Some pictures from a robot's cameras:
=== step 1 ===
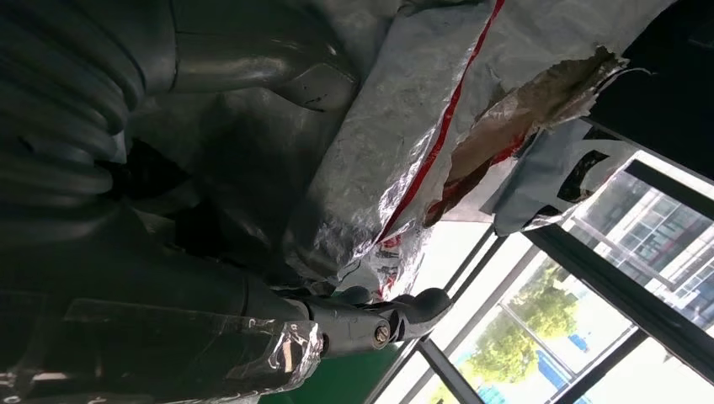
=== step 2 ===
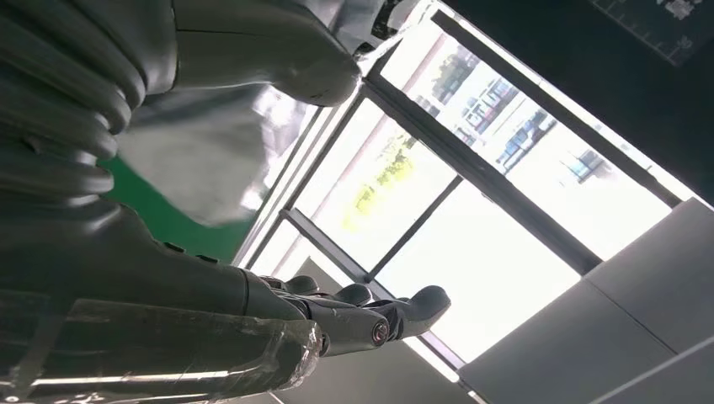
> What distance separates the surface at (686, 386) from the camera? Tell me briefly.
Looks like 204.1 cm.
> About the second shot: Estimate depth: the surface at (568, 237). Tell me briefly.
Close to 233.4 cm.
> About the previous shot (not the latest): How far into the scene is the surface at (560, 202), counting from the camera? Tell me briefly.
Around 31.9 cm.
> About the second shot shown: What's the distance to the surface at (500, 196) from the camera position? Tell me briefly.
It's 241.4 cm away.
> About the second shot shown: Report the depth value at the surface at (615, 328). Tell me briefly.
Depth: 227.1 cm.
